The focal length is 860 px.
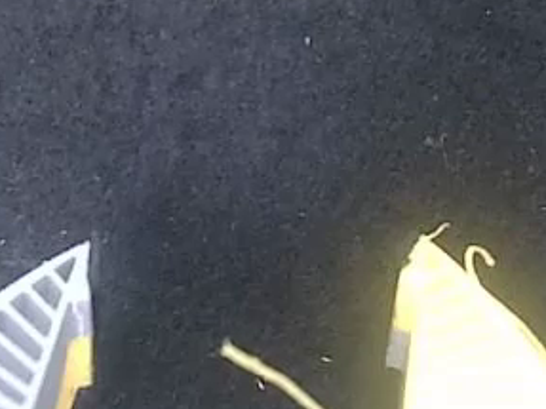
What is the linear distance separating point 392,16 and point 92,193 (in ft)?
0.205

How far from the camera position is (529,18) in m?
0.164

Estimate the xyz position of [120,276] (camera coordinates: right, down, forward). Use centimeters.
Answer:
(-2.6, 1.2, 14.7)

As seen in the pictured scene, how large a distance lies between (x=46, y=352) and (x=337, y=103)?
0.074 metres

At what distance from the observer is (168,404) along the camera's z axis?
150 millimetres

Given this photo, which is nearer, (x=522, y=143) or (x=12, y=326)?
(x=12, y=326)

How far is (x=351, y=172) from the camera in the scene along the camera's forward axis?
15.6 centimetres

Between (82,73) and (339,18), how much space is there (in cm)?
4.7

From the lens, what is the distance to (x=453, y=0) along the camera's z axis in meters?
0.160

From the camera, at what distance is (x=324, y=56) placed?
6.07 inches

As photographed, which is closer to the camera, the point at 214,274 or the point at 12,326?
the point at 12,326

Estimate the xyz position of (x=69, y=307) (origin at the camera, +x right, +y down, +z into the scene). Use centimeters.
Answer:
(-2.7, 1.3, 11.3)

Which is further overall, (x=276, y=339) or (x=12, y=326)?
(x=276, y=339)

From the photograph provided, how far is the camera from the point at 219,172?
0.493 ft

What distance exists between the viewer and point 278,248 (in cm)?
15.4

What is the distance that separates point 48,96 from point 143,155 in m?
0.019

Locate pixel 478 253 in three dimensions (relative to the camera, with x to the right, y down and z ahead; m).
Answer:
(0.037, 0.009, 0.163)

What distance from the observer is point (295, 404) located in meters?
0.156

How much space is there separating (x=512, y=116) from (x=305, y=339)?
56 millimetres

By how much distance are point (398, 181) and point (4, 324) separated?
79 millimetres

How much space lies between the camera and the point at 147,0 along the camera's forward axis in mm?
146
